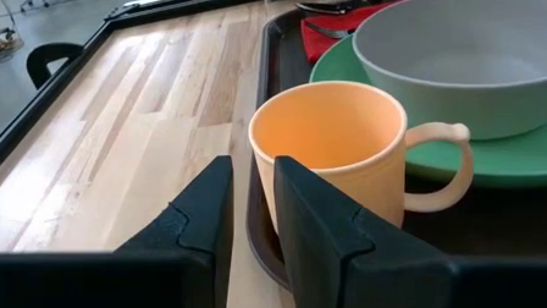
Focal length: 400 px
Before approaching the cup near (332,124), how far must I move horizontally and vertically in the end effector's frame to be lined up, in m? right by 0.06, then down by 0.04
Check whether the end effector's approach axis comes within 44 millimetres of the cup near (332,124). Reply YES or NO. NO
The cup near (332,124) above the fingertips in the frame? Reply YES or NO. YES
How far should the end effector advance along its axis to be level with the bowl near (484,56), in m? 0.25
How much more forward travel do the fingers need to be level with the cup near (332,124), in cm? 14
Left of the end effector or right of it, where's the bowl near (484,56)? right
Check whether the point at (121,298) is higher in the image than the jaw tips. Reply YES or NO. NO
